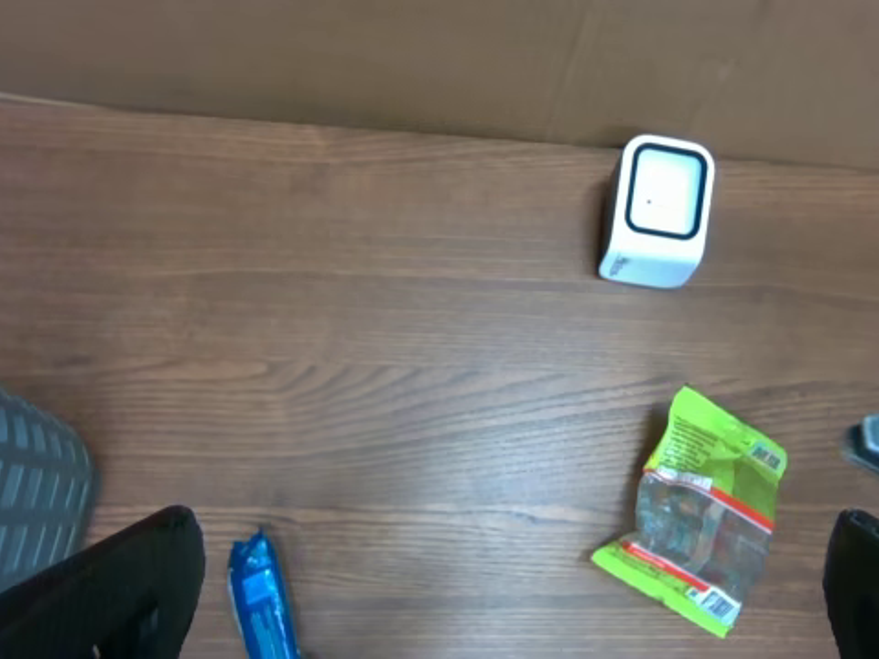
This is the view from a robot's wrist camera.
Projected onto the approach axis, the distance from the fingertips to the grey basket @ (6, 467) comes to 0.192 meters.
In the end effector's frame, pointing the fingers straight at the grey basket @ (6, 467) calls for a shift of 0.284 meters left and 0.143 meters down.
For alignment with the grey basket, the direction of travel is left.
